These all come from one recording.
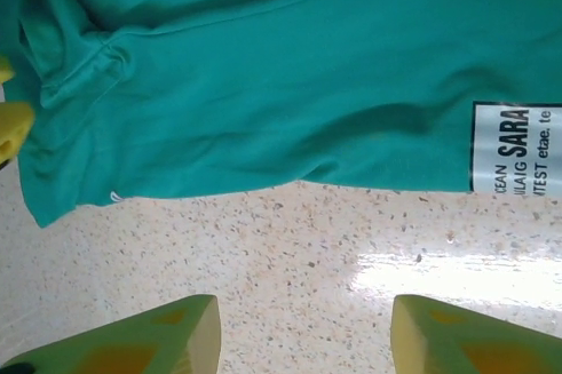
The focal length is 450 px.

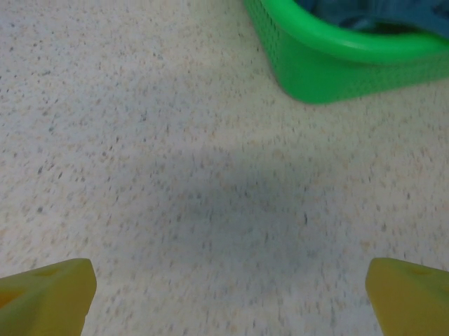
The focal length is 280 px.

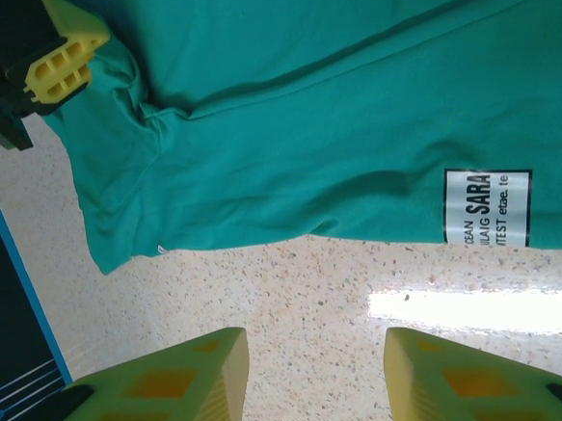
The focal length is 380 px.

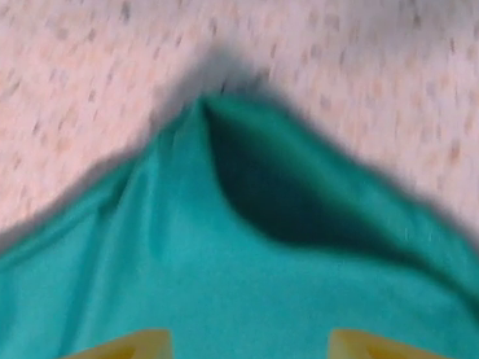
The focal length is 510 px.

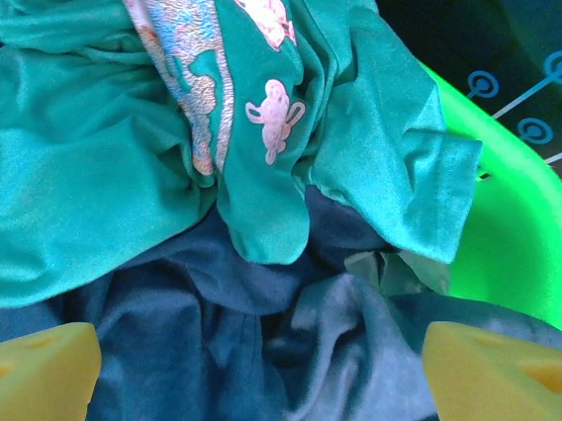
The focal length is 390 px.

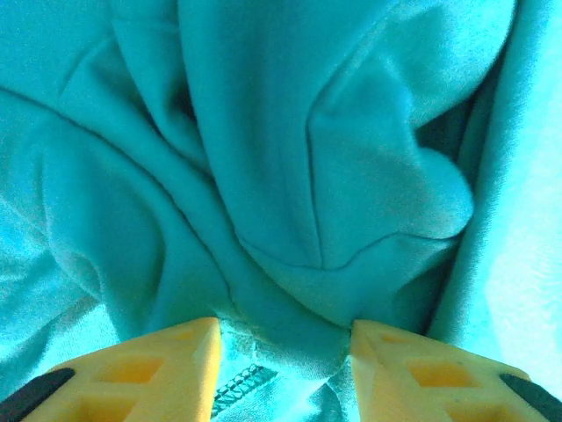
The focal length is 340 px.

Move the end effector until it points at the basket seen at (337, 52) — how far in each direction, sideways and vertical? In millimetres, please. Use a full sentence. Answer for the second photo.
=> The in-plane displacement between the gripper axis and the basket seen at (337, 52) amounts to 57 millimeters to the right and 64 millimeters up.
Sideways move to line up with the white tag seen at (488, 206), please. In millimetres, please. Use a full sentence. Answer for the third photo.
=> The lateral offset of the white tag seen at (488, 206) from the gripper fingertips is 78 millimeters to the right.
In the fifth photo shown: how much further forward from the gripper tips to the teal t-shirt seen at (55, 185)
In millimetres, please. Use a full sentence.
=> The gripper's remaining advance to be level with the teal t-shirt seen at (55, 185) is 57 millimeters.
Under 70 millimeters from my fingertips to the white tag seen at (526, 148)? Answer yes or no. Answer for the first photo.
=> No
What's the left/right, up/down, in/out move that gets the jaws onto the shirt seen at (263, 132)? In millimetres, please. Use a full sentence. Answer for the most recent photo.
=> The TCP reaches the shirt seen at (263, 132) after a tool-frame translation of 4 millimeters to the left, 57 millimeters up and 5 millimeters back.
